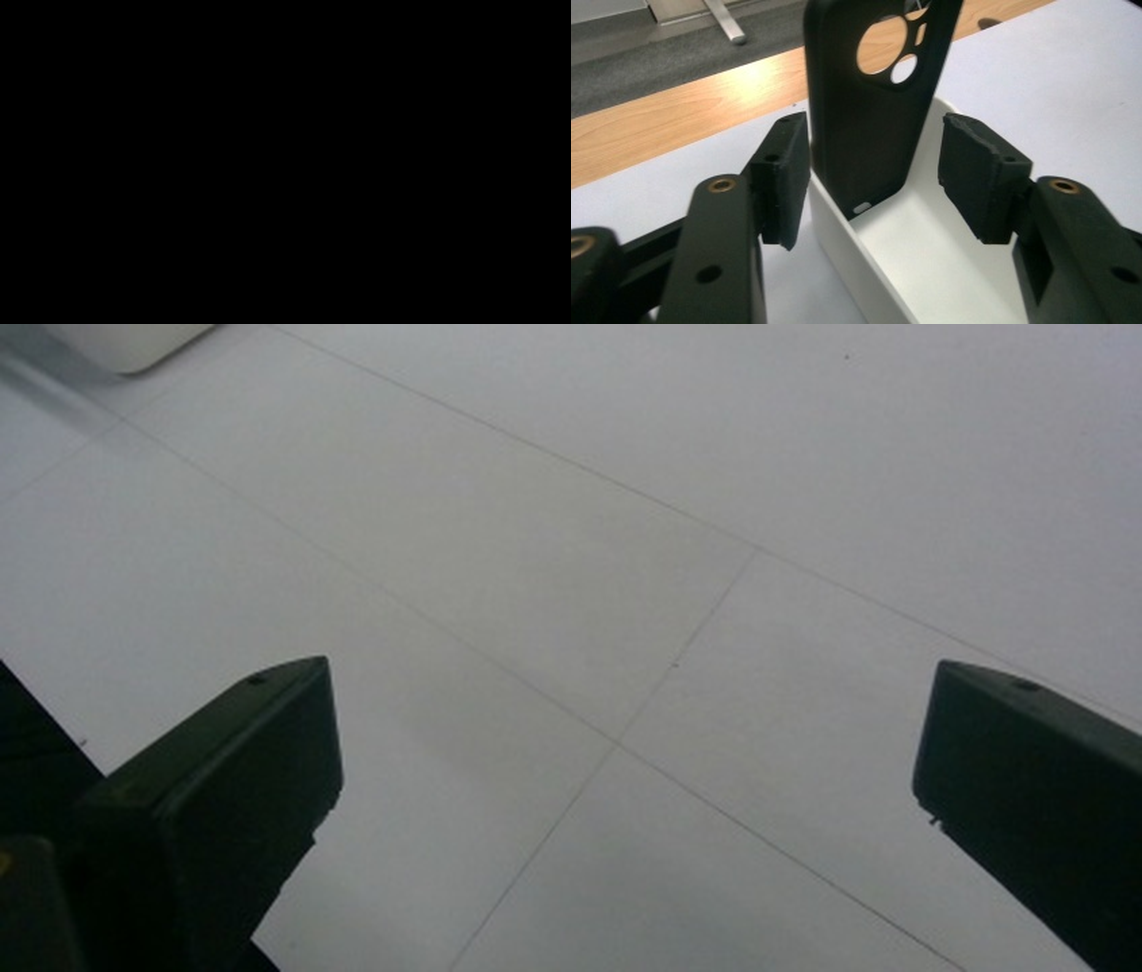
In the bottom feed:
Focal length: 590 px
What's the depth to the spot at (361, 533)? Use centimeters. ~24.2 cm
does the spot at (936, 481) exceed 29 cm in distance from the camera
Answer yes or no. No
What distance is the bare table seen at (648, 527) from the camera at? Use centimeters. ~22.9 cm
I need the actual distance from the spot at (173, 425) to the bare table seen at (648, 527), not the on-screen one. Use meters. ~0.245 m
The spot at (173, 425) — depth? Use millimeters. ~290 mm
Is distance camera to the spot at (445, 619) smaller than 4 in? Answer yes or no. No
